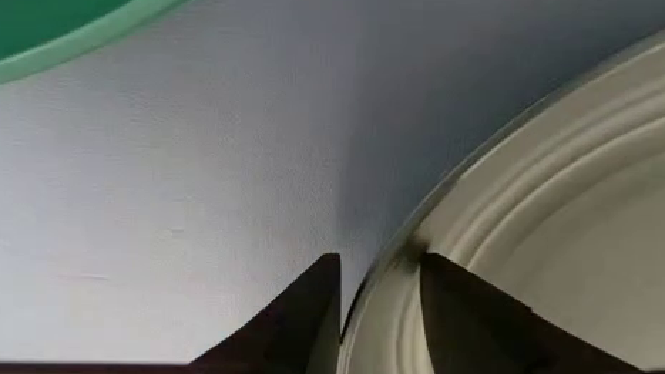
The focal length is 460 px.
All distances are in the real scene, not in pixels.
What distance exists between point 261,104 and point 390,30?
3.0 cm

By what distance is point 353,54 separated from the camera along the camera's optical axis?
9.1cm

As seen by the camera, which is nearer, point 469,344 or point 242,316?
point 469,344

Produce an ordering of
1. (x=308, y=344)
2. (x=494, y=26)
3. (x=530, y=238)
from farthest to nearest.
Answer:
(x=530, y=238)
(x=494, y=26)
(x=308, y=344)

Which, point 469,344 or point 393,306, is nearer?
point 469,344

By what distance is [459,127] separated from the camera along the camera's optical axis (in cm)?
9.8

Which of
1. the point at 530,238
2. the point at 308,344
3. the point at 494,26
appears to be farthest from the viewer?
the point at 530,238

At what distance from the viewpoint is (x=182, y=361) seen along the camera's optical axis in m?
0.141

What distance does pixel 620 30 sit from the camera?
86mm

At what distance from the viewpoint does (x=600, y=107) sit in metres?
0.094

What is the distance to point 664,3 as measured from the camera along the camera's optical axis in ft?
0.275

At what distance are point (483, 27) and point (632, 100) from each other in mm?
35

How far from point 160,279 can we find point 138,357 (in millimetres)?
33

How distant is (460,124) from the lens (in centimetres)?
9.7

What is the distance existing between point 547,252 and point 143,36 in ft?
0.336

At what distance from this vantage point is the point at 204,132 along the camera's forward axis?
101 millimetres

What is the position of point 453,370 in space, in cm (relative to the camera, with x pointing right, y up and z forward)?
(2.2, -3.3, 8.3)

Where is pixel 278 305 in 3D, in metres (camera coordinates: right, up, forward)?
(-0.009, -0.020, 0.076)

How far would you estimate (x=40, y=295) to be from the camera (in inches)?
4.96

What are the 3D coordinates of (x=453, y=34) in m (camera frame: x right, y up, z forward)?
(0.023, 0.029, 0.088)

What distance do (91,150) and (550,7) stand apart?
10.0cm

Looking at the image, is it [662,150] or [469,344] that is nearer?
[469,344]

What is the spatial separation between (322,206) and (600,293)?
0.072 meters
